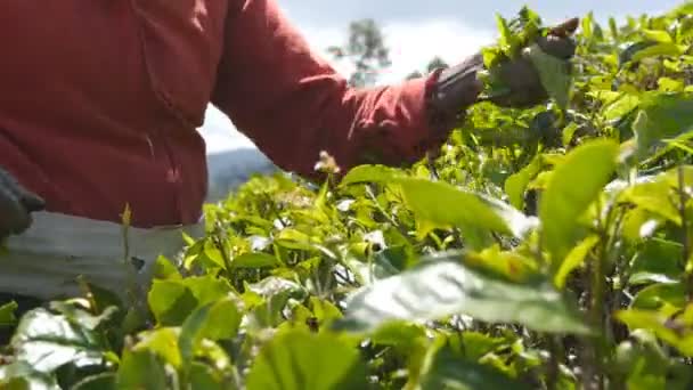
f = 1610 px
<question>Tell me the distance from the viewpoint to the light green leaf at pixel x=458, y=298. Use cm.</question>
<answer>71.7 centimeters.</answer>
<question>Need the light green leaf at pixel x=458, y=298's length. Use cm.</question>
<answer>10.0 centimeters.</answer>
